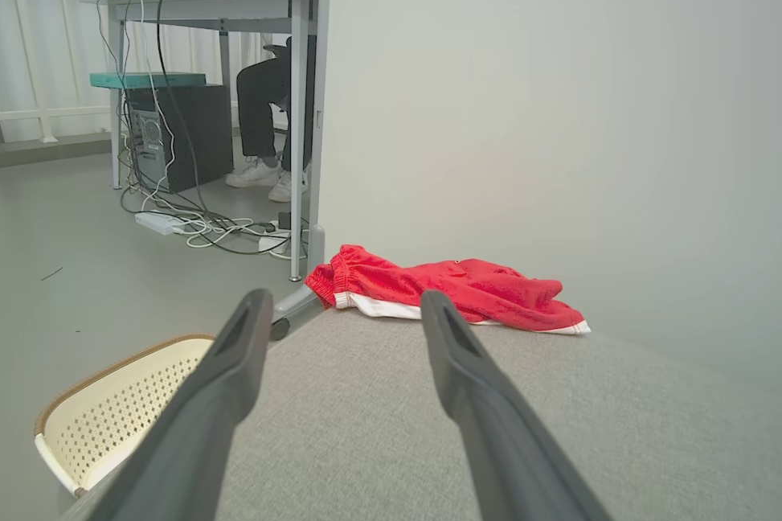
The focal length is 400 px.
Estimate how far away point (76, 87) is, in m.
2.342
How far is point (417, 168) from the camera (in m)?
0.789
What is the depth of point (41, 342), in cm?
94.8
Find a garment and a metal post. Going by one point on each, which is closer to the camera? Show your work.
Garment: pixel (374, 285), depth ≈ 44.4 cm
Metal post: pixel (299, 34), depth ≈ 86.5 cm
Depths: 44.4 < 86.5
Answer: garment
